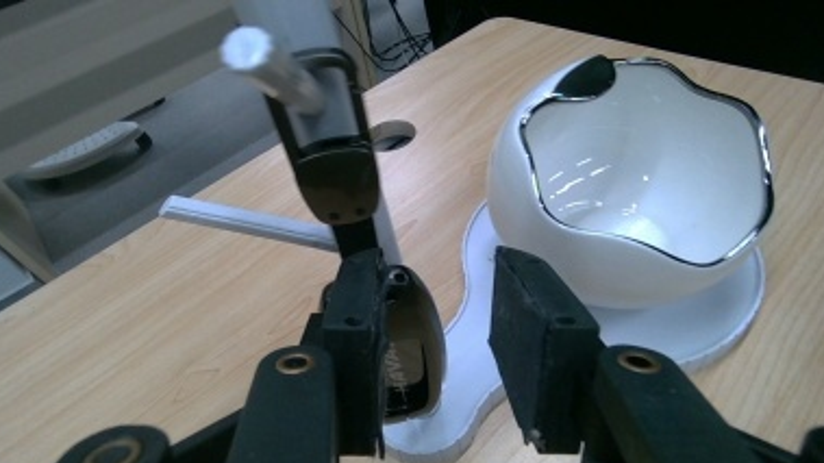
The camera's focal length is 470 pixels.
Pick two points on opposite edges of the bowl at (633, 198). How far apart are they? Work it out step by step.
Actual size ≈ 12.0 cm
Edge pixels: (507, 121), (753, 247)
Size in the image = sqrt((753 - 507)^2 + (247 - 121)^2) = 276 px
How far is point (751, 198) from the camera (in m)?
0.223
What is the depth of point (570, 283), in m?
0.221
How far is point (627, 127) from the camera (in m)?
0.277
